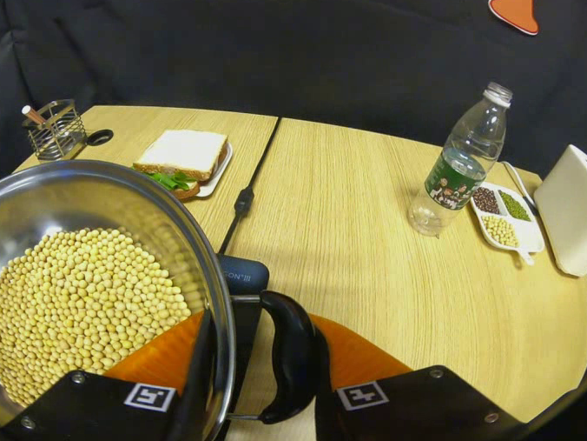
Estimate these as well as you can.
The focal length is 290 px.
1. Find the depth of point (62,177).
Approximately 7 inches.
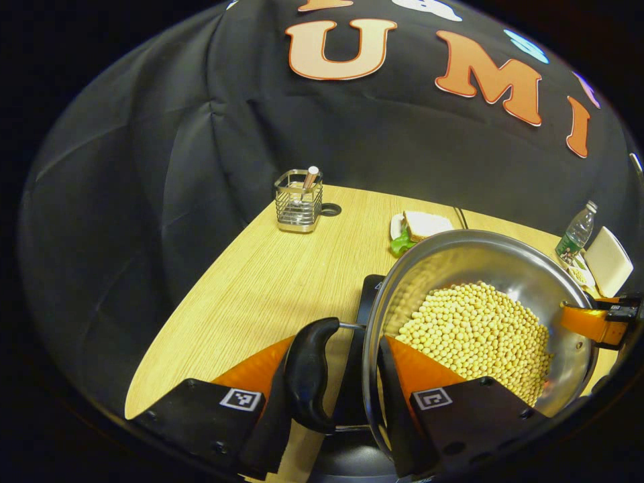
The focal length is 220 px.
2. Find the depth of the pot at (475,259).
Approximately 8 inches.
